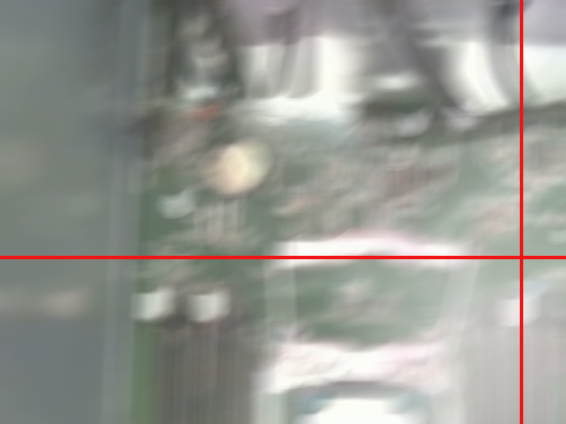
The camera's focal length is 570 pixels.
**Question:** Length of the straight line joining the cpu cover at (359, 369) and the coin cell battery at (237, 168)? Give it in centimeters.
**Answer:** The direct distance between the cpu cover at (359, 369) and the coin cell battery at (237, 168) works out to 9.2 cm.

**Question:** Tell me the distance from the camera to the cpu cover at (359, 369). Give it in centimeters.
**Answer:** The cpu cover at (359, 369) lies at roughly 21.5 cm from the camera.

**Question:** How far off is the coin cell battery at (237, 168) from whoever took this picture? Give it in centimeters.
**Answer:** The coin cell battery at (237, 168) is at a depth of 22.8 cm.

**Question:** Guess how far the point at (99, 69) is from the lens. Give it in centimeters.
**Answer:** The depth of the point at (99, 69) is 20.1 cm.

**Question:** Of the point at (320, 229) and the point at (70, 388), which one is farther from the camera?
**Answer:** Of the two, the point at (70, 388) and the point at (320, 229), the farther is the point at (320, 229).

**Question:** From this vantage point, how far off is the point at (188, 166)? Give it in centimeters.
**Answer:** Looking through the camera, the point at (188, 166) is about 23.5 cm away.

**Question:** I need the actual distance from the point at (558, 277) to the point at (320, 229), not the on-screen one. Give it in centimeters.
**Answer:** The actual distance between the point at (558, 277) and the point at (320, 229) is close to 9.8 cm.

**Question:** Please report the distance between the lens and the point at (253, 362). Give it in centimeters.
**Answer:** The z-distance from the camera to the point at (253, 362) is 22.2 cm.

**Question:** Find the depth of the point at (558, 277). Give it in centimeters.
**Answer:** Measured from the camera, the point at (558, 277) is 22.0 cm away.

